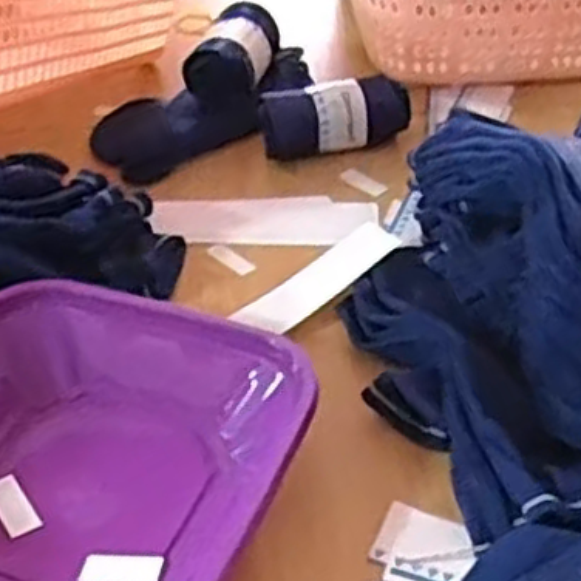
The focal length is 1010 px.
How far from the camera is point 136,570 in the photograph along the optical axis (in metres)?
0.439

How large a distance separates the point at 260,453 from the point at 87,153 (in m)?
0.293

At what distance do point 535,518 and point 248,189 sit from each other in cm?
31.9

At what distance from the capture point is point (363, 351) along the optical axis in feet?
1.740

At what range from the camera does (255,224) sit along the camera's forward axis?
62.4 cm

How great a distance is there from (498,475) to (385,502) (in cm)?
5.6

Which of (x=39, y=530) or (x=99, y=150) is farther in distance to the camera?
(x=99, y=150)

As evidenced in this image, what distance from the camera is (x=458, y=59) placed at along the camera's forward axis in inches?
28.13

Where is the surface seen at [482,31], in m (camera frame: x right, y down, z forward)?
(0.133, -0.179, 0.692)

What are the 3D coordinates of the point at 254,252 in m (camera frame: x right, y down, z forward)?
(-0.021, -0.022, 0.606)

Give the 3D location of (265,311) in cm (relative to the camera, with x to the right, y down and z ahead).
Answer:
(-1.4, 1.2, 56.1)

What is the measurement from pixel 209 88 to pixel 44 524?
32.8 cm

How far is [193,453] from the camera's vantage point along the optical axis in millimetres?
485

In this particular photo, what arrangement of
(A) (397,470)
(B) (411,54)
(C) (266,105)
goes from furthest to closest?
(B) (411,54) → (C) (266,105) → (A) (397,470)

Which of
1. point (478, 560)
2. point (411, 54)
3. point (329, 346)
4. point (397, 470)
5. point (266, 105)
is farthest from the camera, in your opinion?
point (411, 54)

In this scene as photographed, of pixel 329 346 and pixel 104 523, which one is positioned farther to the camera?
pixel 329 346

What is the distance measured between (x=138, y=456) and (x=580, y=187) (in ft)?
0.808

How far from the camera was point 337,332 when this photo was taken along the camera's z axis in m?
0.540

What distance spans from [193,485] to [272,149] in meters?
0.266

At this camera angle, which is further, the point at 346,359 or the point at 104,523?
the point at 346,359

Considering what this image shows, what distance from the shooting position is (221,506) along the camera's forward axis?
0.456 m

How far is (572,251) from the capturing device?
446 mm

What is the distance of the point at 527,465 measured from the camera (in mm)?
435
